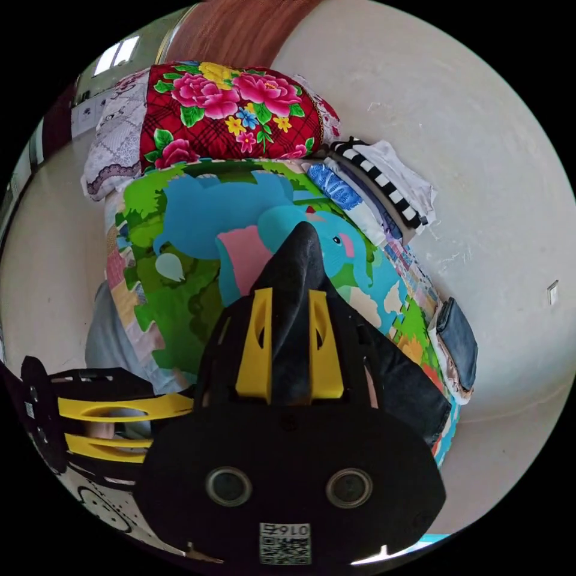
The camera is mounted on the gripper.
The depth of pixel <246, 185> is 367 millimetres.
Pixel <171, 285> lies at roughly 221 millimetres from the camera.
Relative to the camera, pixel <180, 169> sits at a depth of 295 millimetres.
